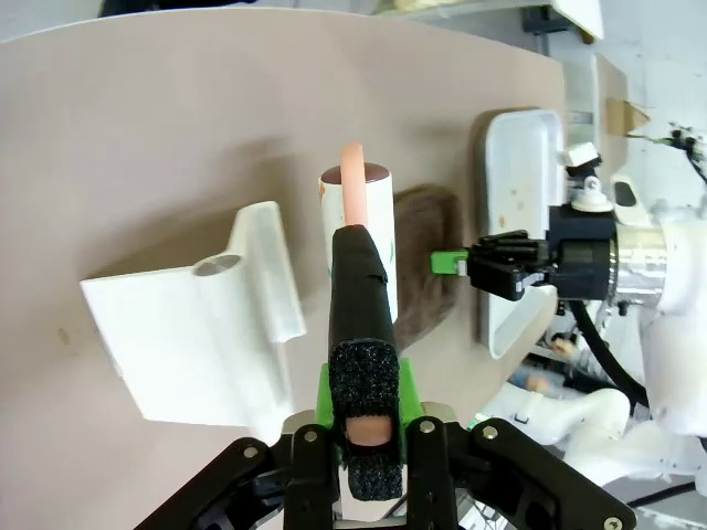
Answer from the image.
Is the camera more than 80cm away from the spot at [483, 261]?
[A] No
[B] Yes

A

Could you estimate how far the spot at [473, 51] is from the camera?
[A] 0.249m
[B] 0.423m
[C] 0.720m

B

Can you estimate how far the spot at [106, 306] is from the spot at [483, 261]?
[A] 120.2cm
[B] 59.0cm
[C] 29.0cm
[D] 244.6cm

C

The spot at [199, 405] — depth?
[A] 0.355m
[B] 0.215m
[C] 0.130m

B

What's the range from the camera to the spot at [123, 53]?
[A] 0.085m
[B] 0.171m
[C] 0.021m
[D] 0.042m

B

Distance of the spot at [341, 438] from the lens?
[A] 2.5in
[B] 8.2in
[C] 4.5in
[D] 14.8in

C

